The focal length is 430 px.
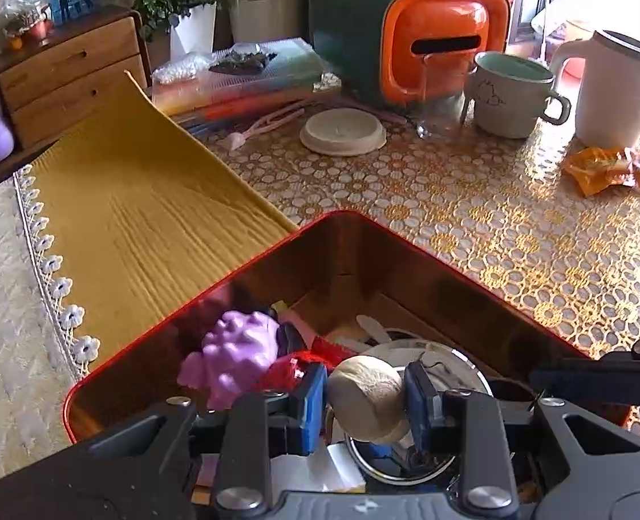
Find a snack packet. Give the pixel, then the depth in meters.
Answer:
(603, 167), 0.335 meters

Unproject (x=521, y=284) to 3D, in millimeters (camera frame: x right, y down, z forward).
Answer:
(137, 17, 269)

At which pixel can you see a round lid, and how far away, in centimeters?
(344, 130), 40.1 centimeters

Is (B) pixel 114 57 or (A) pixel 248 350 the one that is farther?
(B) pixel 114 57

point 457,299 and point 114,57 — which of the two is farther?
point 114,57

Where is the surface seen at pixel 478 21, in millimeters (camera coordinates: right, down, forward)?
(166, -263, 391)

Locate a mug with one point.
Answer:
(512,96)

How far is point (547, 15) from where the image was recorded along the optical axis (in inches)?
77.90

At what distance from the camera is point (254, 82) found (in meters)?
0.414

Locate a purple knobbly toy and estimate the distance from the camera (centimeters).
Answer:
(235,353), 17.7 centimeters

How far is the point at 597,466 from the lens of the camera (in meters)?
0.053

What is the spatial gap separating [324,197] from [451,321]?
0.166 m

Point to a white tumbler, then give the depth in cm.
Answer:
[620,90], 32.5 cm

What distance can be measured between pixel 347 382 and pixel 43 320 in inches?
9.82

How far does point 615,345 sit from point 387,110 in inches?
12.65

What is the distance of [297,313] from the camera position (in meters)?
0.228

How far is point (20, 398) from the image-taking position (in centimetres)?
21.8

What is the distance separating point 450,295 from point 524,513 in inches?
6.28

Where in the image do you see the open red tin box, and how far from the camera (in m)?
[341, 217], 0.227 m

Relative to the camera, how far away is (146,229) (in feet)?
1.063

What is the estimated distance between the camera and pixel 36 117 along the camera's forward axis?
1.135m

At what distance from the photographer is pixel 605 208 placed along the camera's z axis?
322mm

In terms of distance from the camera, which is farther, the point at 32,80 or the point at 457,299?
the point at 32,80
